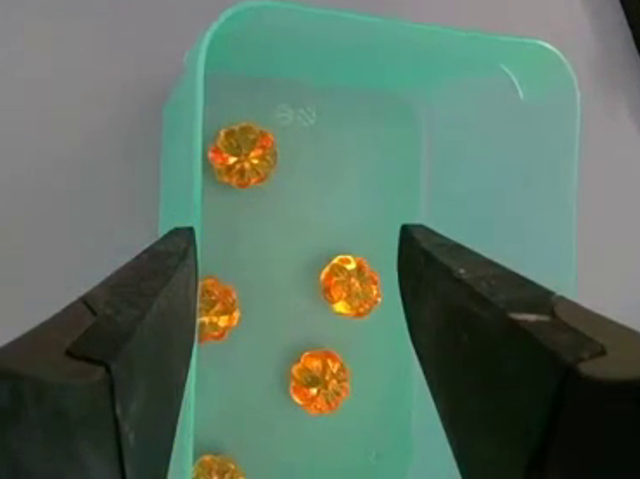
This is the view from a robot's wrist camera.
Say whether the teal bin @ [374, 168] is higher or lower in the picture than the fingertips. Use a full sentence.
The teal bin @ [374, 168] is higher in the picture.

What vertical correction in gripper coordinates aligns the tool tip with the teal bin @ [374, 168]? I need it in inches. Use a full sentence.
In the end effector's frame, the vertical correction needed to align with the teal bin @ [374, 168] is 0.9 inches down.

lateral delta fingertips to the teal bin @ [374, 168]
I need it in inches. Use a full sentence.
To be in line with the teal bin @ [374, 168], the fingertips should slide 1.6 inches right.

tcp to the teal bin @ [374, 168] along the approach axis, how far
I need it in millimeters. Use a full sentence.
Along where the gripper points, the separation between its tips and the teal bin @ [374, 168] is 111 millimeters.

